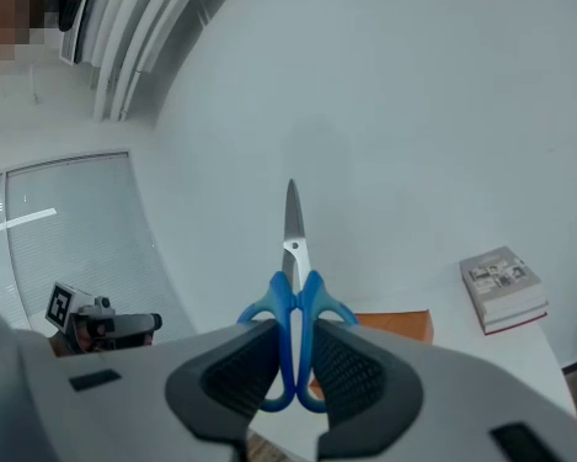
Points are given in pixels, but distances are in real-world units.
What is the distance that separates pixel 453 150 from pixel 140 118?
7.099 feet

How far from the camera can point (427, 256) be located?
53.7cm

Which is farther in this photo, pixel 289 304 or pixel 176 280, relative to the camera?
pixel 176 280

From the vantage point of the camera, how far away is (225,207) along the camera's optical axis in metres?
1.057

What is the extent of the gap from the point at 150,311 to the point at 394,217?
5.063 feet

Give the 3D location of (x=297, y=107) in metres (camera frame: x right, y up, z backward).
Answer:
(0.030, 0.488, -0.656)

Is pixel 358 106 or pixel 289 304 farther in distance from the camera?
pixel 358 106

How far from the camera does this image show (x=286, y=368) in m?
0.101

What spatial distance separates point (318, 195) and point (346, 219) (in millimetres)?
147

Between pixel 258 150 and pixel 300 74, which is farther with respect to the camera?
pixel 258 150

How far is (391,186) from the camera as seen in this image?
551 mm

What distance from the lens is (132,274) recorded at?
1.078 meters

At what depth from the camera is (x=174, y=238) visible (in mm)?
1218

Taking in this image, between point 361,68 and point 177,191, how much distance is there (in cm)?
139.0

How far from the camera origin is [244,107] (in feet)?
2.619

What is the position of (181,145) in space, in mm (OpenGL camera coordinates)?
(-787, 617, -1192)

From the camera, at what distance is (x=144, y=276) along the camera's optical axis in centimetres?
112.5
